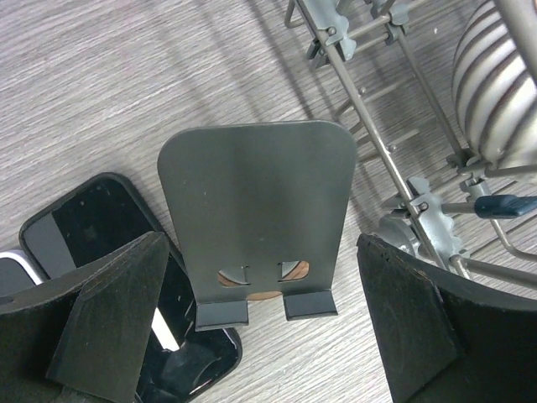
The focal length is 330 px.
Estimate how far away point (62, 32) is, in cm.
21.0
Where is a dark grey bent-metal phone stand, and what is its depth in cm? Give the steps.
Position in the image: (256, 193)
Edges: (176, 232), (345, 212)
Apparent size = sqrt((345 - 176)**2 + (232 - 212)**2) = 170 px
Physical size ~ 6.6 cm
Distance from the camera = focal length * physical size / apparent size = 330 * 6.6 / 170 = 12.8 cm
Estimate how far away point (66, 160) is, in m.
0.21
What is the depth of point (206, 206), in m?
0.12
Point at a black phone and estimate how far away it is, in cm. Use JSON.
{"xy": [105, 213], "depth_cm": 20.4}
